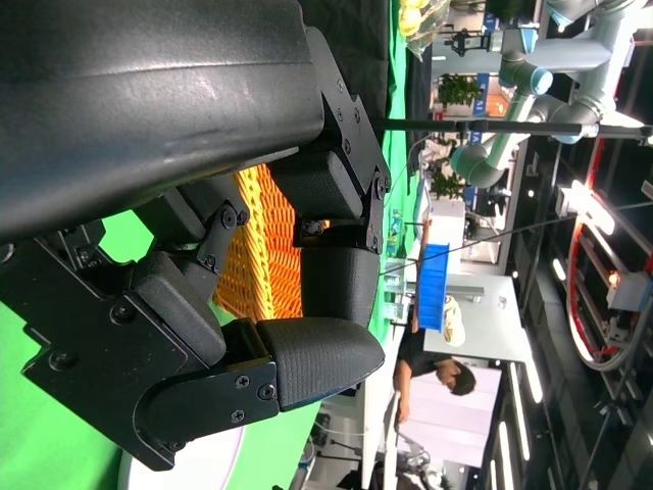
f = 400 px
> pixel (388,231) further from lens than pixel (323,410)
no
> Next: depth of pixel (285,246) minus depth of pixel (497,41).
-75.6 cm
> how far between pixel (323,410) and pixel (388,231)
78.2 cm
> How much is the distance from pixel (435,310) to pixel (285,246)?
75.7 cm
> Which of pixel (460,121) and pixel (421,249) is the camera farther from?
pixel (421,249)
